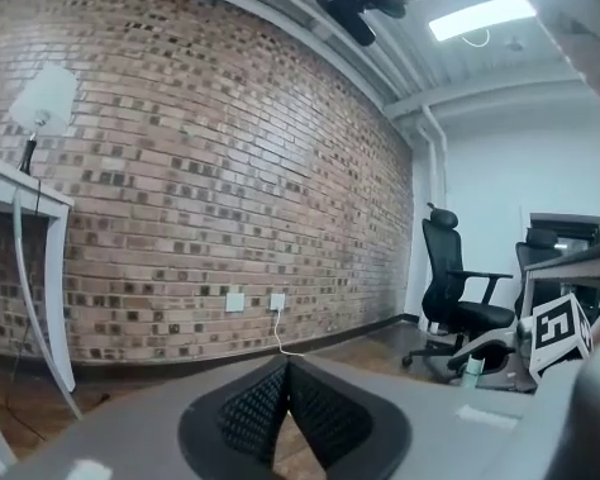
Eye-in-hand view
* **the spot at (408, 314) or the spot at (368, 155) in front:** spot at (368, 155)
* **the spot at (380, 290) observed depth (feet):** 6
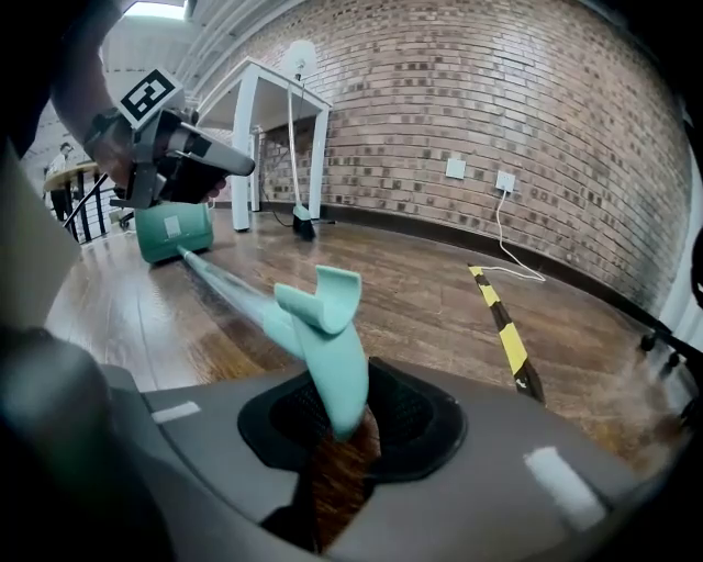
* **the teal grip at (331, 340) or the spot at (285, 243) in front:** teal grip at (331, 340)
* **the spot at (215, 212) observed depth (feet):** 4
